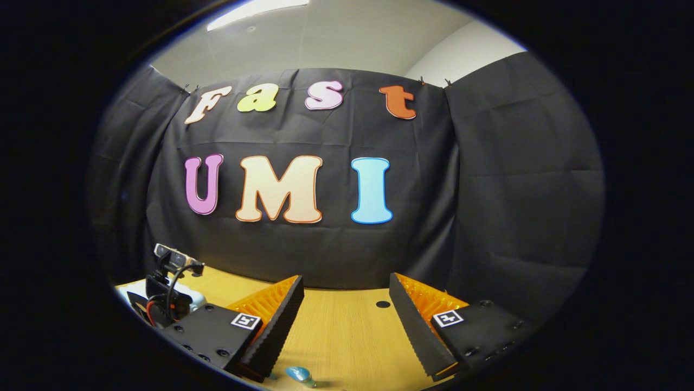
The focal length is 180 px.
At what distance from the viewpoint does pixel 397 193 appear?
0.752 metres

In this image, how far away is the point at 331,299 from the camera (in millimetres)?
610

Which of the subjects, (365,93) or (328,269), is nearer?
(328,269)

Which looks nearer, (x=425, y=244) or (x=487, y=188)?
(x=487, y=188)

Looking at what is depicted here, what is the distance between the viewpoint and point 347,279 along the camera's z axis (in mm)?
709

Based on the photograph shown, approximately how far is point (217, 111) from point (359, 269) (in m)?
1.245

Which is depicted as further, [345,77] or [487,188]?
[345,77]

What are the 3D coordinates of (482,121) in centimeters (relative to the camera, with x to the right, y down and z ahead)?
(69.9, -46.0, 60.3)

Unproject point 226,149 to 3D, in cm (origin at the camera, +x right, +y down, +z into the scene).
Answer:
(-57.6, -27.5, 66.0)

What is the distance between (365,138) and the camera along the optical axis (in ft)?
2.556

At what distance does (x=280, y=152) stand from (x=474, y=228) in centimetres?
100.3

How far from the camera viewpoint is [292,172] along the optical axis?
0.721m

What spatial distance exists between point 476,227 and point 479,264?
0.682 feet

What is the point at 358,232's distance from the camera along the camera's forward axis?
0.723 meters

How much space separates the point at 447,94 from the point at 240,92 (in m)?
1.337

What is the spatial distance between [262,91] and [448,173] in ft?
3.849

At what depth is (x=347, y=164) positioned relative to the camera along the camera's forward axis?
29.80 inches

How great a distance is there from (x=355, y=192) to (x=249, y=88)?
98.0cm

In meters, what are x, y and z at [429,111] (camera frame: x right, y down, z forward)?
(0.488, -0.588, 0.818)

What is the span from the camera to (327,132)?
30.27 inches

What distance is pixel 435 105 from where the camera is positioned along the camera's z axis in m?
0.823
